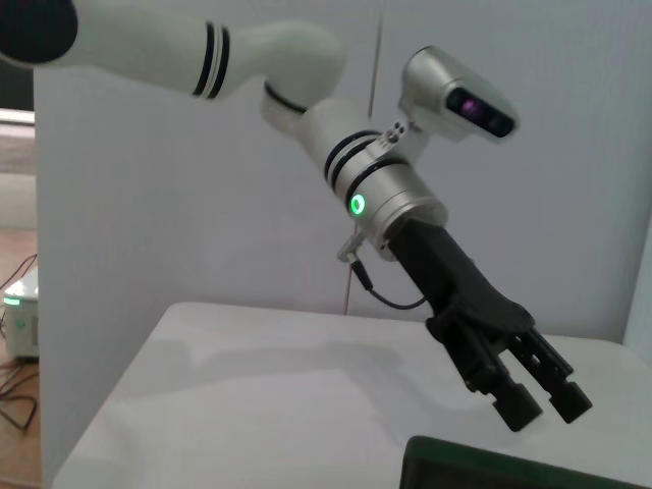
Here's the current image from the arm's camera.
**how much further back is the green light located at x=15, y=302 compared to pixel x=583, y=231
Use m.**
by 1.40 meters

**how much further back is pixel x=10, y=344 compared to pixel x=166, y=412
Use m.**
by 1.74 meters

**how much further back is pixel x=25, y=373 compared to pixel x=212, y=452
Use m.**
by 1.69 meters

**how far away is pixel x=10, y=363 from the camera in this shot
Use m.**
Somewhere near 2.22 meters.

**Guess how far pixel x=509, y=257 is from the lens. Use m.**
Depth: 0.81 meters.

